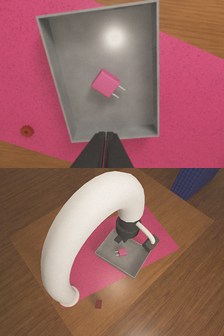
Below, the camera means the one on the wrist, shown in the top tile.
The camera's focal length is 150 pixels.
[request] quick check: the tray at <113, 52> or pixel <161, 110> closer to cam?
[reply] tray at <113, 52>
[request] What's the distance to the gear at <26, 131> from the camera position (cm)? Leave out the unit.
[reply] 31.5
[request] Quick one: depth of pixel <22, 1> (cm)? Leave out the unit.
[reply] 22.9
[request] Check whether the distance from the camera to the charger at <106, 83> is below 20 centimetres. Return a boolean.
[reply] false
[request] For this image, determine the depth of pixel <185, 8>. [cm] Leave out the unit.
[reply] 22.7
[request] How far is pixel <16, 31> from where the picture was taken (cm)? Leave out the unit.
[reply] 24.6
